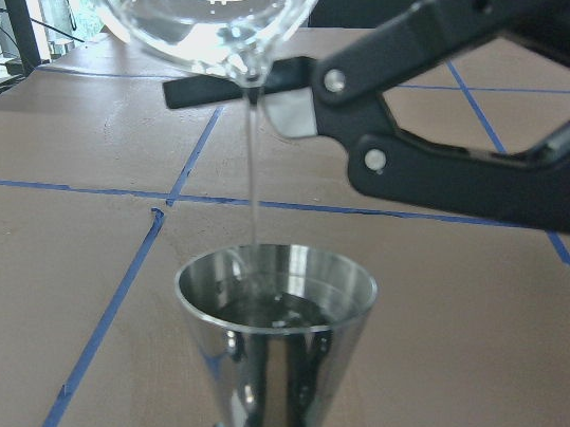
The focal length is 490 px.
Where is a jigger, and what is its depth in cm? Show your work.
Location: (263, 361)
Edges: (195, 341), (355, 341)
Apparent size = 355 − 195 = 160 px
True size ≈ 5.9 cm
Depth = focal length × true size ÷ apparent size = 490 × 5.9 ÷ 160 = 18.1 cm
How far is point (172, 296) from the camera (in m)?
0.43
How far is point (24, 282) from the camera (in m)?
0.45
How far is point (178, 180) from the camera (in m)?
0.60
